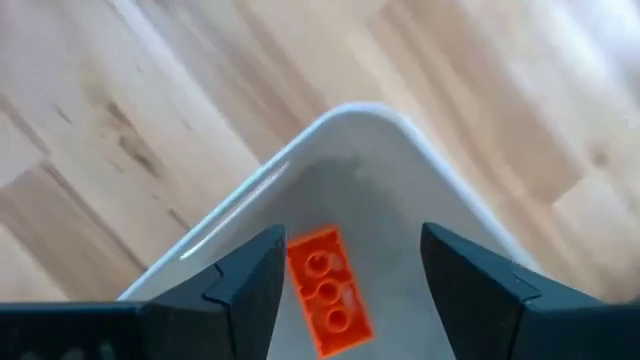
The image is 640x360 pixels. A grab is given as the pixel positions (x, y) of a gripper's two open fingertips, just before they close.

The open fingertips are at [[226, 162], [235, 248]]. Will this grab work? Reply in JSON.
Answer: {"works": true}

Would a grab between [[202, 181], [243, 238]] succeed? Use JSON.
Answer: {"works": true}

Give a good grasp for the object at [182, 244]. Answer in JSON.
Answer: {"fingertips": [[202, 195], [231, 232]]}

